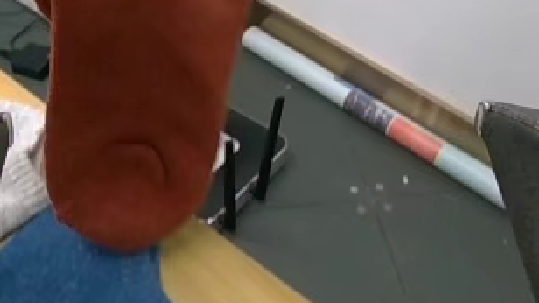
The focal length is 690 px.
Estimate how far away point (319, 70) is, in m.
1.344
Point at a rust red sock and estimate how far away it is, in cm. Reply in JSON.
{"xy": [146, 41], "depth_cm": 25.9}
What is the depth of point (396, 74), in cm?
126.1
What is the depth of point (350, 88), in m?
1.296
